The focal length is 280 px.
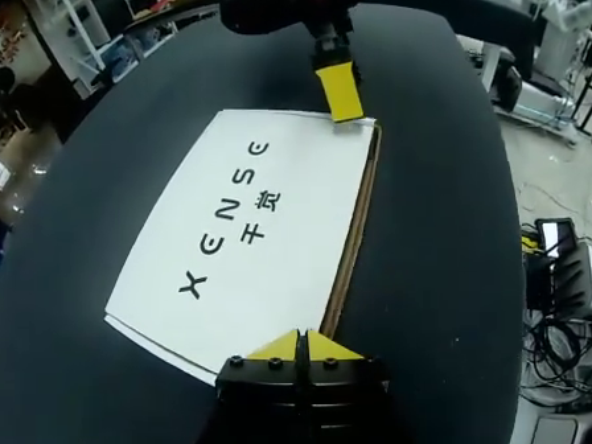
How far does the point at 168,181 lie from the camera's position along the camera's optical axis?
0.876ft

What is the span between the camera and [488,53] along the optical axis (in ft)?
2.841

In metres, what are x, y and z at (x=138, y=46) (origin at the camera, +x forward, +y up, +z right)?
(1.293, 1.117, -0.996)

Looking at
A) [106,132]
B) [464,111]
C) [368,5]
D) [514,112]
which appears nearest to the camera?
[464,111]

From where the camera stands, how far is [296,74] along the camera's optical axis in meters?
0.333

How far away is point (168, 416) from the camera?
0.493 ft

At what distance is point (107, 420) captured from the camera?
148mm

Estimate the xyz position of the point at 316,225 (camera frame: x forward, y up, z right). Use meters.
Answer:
(0.204, -0.002, 0.015)

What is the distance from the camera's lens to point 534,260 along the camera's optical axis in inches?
29.16

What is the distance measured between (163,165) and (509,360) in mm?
366

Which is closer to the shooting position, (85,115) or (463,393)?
(463,393)

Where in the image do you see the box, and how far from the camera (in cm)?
(245, 233), 21.1 cm

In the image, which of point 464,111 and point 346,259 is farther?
point 464,111

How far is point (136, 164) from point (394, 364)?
1.100ft

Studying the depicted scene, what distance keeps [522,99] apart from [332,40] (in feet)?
5.216

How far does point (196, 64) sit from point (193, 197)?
1.087 feet

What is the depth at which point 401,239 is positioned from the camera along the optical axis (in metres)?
0.192

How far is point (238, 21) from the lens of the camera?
19.1 centimetres
